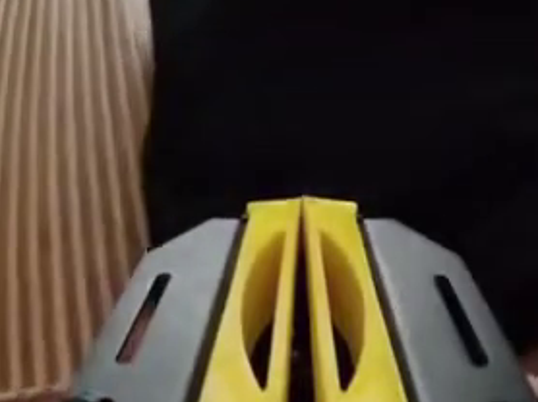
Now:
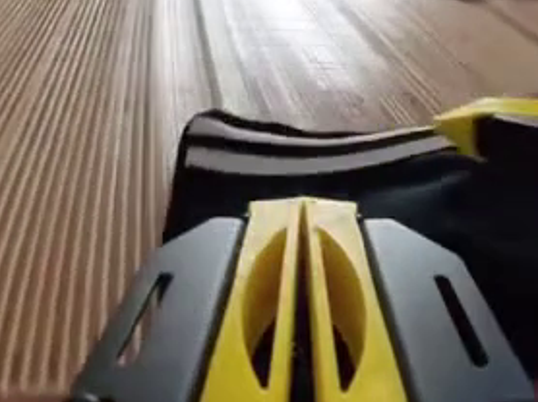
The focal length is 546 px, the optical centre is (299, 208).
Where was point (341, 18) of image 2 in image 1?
out of view
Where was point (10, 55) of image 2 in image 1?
out of view
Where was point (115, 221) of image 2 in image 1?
[77, 122]
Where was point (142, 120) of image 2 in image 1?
out of view
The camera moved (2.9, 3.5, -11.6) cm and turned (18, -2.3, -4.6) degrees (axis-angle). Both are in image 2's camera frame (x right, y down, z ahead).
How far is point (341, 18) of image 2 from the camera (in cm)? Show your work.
Match in image 1: out of view, so can't triangulate
Depth by eye ≈ 121.4 cm
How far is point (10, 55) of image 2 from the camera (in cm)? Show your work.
Match in image 1: out of view, so can't triangulate
Depth by eye ≈ 81.2 cm
